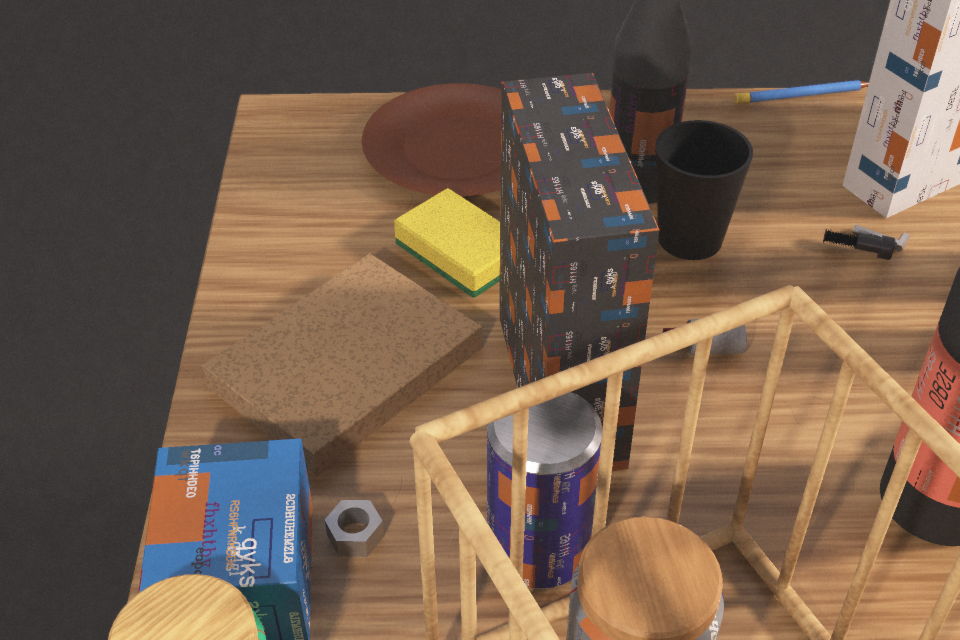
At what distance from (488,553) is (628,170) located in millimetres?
285

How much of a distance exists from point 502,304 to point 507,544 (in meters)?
0.225

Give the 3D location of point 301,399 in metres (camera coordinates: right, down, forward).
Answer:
(-0.123, 0.055, 0.835)

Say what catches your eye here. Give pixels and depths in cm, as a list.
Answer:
- box (237,526): 70.4 cm
- bolt (863,243): 96.7 cm

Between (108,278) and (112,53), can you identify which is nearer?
(108,278)

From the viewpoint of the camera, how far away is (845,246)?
976mm

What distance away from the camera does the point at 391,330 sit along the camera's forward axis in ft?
2.896

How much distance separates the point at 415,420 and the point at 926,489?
13.38 inches

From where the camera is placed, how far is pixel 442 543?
778mm

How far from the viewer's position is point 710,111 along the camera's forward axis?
3.676ft

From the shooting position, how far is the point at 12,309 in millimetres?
2247

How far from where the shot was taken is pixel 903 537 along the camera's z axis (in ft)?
2.559

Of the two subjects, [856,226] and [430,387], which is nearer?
[430,387]

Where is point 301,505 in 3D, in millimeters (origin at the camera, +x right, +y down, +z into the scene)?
(-107, 112, 728)

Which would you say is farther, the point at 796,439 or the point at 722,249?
the point at 722,249

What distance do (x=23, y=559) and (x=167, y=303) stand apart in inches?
22.79

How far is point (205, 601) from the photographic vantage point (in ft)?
2.073

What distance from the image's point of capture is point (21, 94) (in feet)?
9.026
